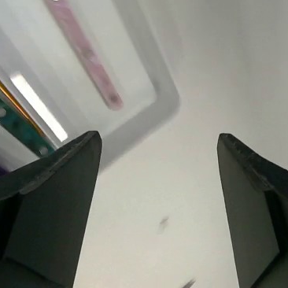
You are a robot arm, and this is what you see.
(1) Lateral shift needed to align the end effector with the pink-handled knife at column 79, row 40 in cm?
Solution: Left 6 centimetres.
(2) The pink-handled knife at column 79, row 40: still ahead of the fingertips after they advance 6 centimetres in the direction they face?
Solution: Yes.
